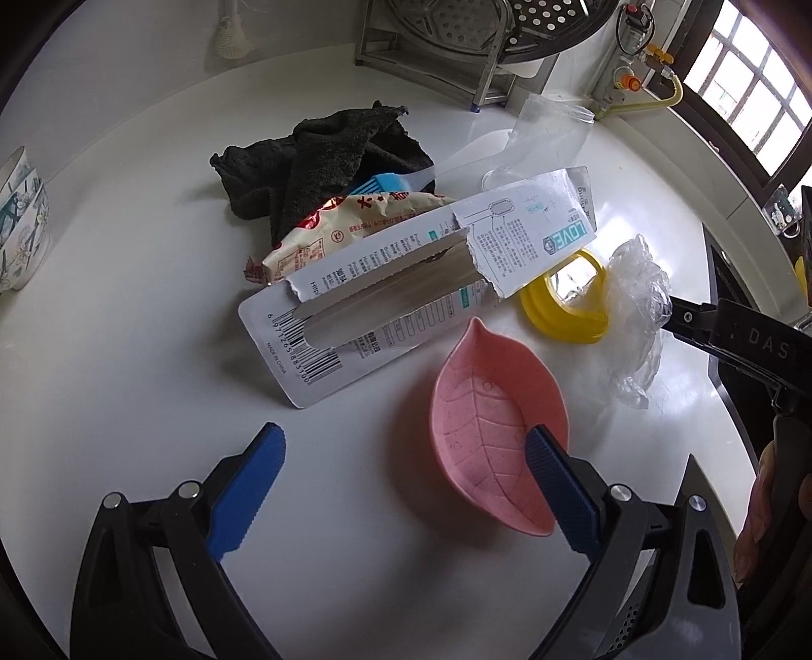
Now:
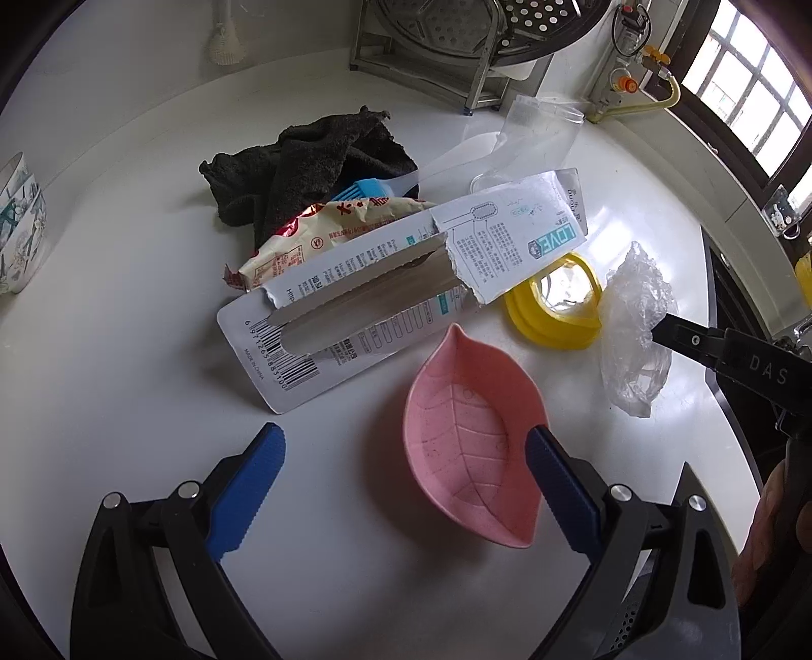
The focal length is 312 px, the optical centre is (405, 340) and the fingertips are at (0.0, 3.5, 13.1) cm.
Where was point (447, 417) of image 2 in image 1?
[468, 409]
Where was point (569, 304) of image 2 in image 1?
[579, 299]
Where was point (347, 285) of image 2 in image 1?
[372, 278]
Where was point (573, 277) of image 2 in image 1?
[583, 273]
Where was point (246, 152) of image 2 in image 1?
[258, 145]
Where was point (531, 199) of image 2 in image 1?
[545, 196]
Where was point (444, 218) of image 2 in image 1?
[465, 213]
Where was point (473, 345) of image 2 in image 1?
[493, 338]
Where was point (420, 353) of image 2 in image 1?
[442, 346]
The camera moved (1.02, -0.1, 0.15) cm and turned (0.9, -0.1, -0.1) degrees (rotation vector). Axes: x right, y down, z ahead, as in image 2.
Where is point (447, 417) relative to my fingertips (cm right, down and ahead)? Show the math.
Match in image 1: (468, 409)
Lens distortion: small
Corrected for the turn = (468, 409) rotated by (-0.9, 0.1, 0.1) degrees = (469, 414)
Disparity in x = 469 - 447 = 22 px
Pixels from centre = 469 - 405 = 64 px
Depth = (focal length × move right - pixels from centre × move ahead) / disparity = (312 × 1.02 - 64 × 0.15) / 22 = (318.24 - 9.6) / 22 = 308.64 / 22 = 14.0 cm
Right of the camera = (x - centre x) × depth / focal length = (447 - 405) × 14.0 / 312 = 1.9 cm
Down from the camera = (y - centre y) × depth / focal length = (417 - 340) × 14.0 / 312 = 3.5 cm
Offset = (right, down, depth) - fingertips = (1.9, 3.5, 14.0) - (0.0, 3.5, 13.1) = (1.9, 0.0, 0.9) cm
Between the fingers? maybe
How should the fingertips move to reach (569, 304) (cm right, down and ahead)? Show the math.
Match in image 1: (579, 299)
Lens distortion: too large to triangulate
Estimated depth ≈ 16.7 cm
Right of the camera ≈ 9.8 cm
Down from the camera ≈ -2.1 cm
Offset = (right, down, depth) - fingertips = (9.8, -2.1, 16.7) - (0.0, 3.5, 13.1) = (9.8, -5.6, 3.6) cm
Between the fingers? no
